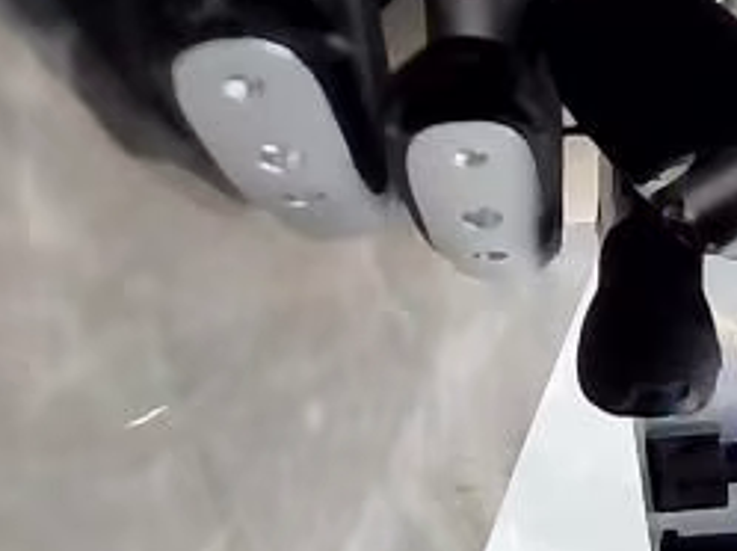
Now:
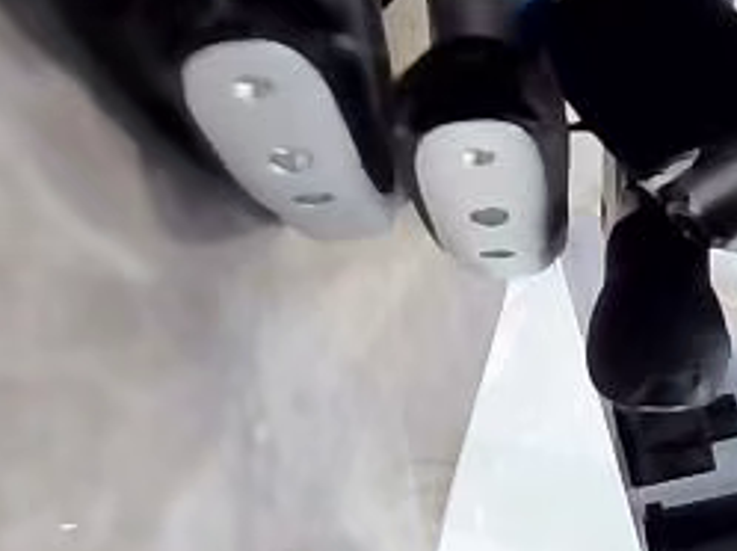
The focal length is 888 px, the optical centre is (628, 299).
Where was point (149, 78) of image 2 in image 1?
on the gripper
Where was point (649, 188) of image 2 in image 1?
on the gripper
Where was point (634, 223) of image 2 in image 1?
on the gripper
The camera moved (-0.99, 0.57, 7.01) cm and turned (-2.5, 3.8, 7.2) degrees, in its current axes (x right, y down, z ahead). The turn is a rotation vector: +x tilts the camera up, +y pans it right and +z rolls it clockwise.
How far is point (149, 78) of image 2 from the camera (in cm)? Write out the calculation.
Match in image 1: it moves with the camera, so can't triangulate
Depth ~ 9.3 cm
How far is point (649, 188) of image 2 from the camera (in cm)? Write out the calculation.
Match in image 1: it moves with the camera, so can't triangulate
Depth ~ 9.4 cm
